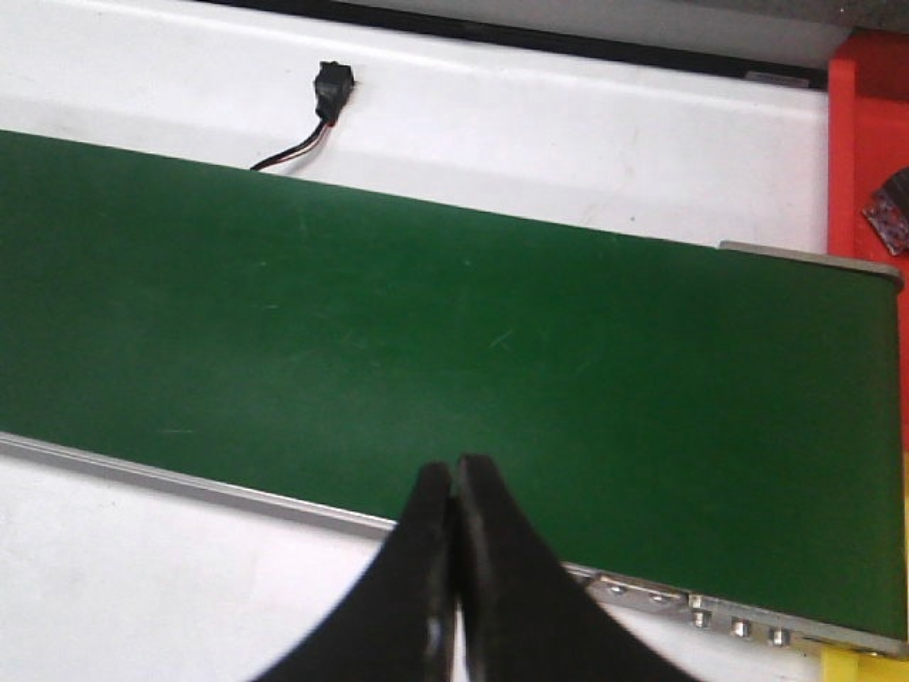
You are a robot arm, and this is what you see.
**Sideways distance, fingertips to the small black connector located at 333,84 (cm)? A rough figure will do. Spell it out.**
Left: eight centimetres

**How much does the wrist need to advance for the fingertips to be even with the small black connector located at 333,84 (cm)? A rough figure will do. Spell it out.**
Thirty-seven centimetres

